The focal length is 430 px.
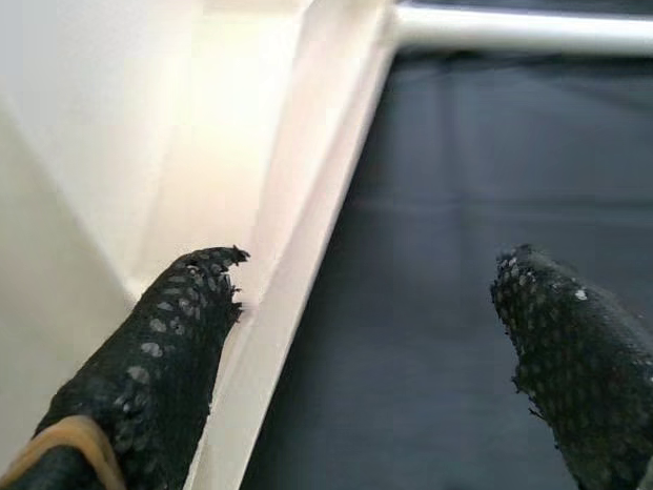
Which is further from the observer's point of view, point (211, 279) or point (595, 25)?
point (595, 25)

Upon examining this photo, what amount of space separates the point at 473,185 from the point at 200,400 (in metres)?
0.258

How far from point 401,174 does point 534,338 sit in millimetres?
233

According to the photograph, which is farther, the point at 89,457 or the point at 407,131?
the point at 407,131

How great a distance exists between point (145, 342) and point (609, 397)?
0.069 m

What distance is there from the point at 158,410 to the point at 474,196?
26.0 centimetres

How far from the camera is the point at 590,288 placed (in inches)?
2.91

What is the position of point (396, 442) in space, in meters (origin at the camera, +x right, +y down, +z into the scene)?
(0.029, 0.082, 0.178)

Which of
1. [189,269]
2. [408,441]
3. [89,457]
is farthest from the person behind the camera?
[408,441]

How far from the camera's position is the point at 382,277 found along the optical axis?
0.787ft

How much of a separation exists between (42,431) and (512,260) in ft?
0.290

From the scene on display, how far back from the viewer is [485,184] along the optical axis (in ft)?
0.951

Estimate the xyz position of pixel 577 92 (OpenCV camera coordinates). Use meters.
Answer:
(0.217, -0.132, 0.362)

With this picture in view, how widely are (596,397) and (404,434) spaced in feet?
0.416

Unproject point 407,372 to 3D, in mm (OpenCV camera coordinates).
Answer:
(38, 60, 199)

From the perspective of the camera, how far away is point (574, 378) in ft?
0.230

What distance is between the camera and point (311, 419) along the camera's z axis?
7.34 inches

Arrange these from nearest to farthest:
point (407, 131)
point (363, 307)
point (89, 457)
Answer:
point (89, 457) < point (363, 307) < point (407, 131)

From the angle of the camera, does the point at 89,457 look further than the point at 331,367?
No

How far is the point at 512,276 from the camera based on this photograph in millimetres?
90

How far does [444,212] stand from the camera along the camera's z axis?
0.273m

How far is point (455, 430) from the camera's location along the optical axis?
0.176 m

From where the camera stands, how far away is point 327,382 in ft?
0.650
